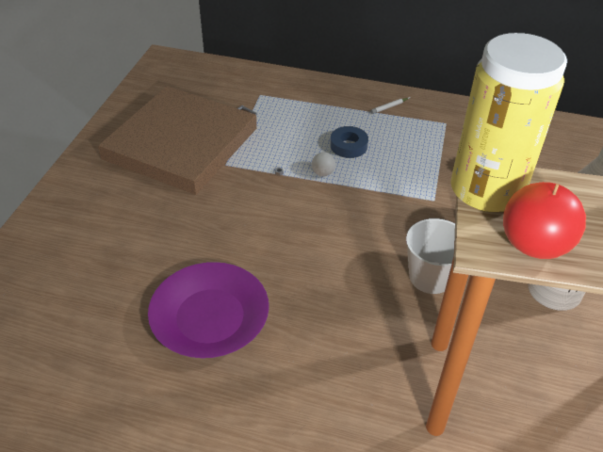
In the real scene, the cup at (431, 249) and the plate at (208, 310) are separated by 0.332 m, point to point.
The camera is separated from the cup at (431, 249) by 0.987 m.
From the lens, the jar at (507, 119) is about 0.561 m away.
